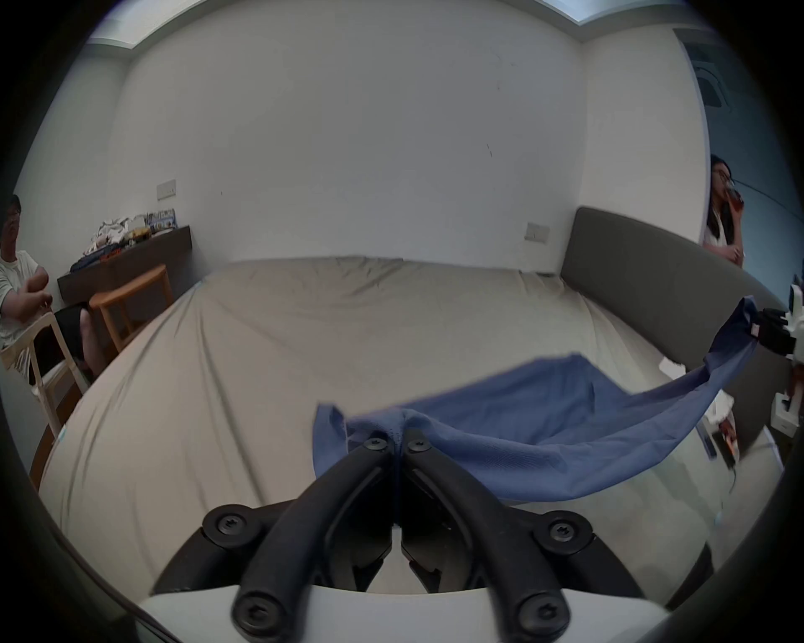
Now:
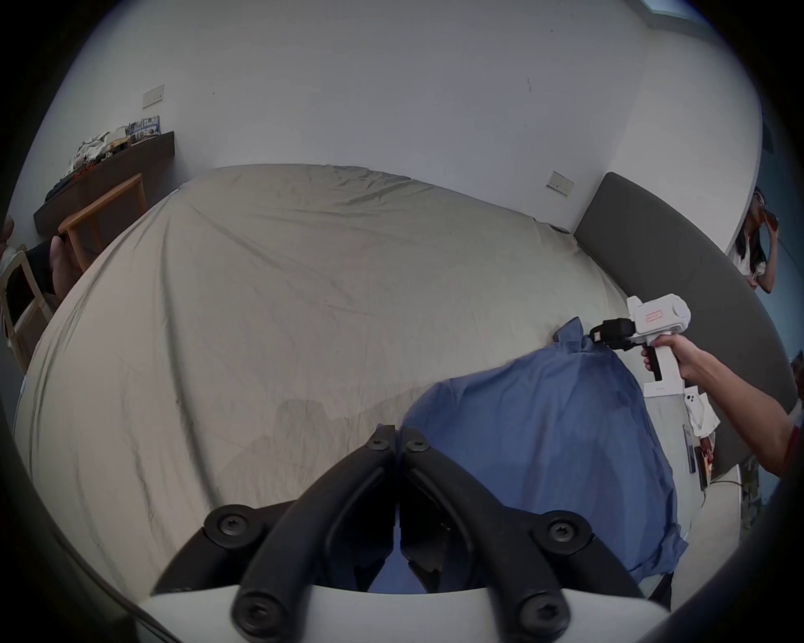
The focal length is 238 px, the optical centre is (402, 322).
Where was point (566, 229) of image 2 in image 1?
[552, 272]
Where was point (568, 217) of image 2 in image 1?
[551, 261]
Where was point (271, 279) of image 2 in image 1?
[300, 364]
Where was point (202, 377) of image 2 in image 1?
[256, 436]
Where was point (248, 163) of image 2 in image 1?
[260, 258]
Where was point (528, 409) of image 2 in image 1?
[510, 438]
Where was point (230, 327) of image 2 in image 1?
[274, 401]
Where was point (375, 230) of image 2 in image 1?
[376, 315]
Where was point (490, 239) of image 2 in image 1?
[476, 304]
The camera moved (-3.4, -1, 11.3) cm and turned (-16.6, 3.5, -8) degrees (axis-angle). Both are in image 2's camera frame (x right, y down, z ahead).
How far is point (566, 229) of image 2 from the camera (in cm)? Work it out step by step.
Same point in image 1: (552, 272)
Lens distortion: too large to triangulate
Depth by eye ≈ 115.4 cm
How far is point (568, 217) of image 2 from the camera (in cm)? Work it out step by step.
Same point in image 1: (551, 261)
Lens distortion: too large to triangulate
Depth by eye ≈ 109.4 cm
